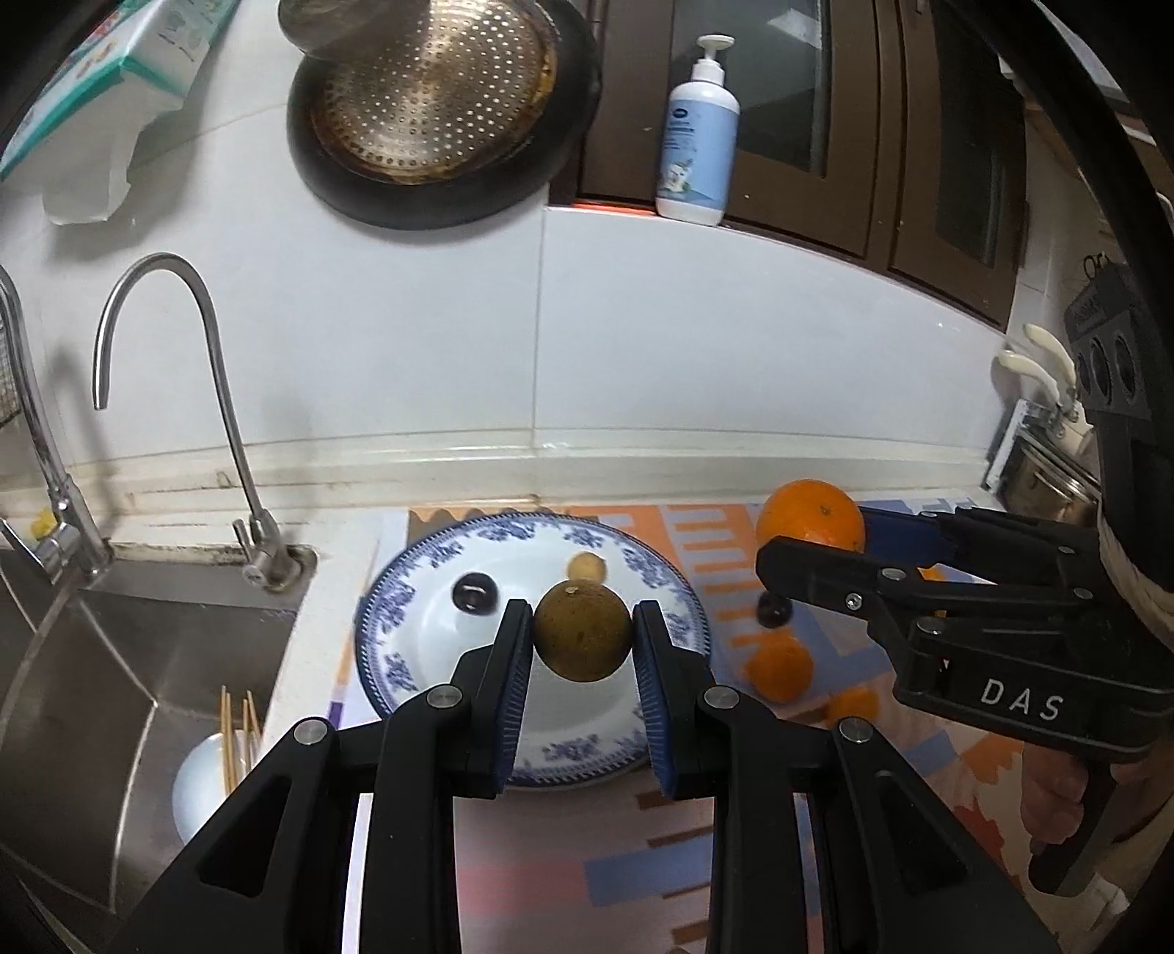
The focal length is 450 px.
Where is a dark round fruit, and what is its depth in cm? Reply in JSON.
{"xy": [475, 594], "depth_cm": 27.0}
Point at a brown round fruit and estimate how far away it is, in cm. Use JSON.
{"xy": [580, 621], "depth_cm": 11.2}
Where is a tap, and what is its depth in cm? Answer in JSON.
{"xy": [271, 568], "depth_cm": 27.7}
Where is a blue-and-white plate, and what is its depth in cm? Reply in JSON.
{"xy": [580, 730], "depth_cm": 21.5}
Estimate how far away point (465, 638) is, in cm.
26.2
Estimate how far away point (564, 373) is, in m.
0.36
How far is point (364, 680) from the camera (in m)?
0.21
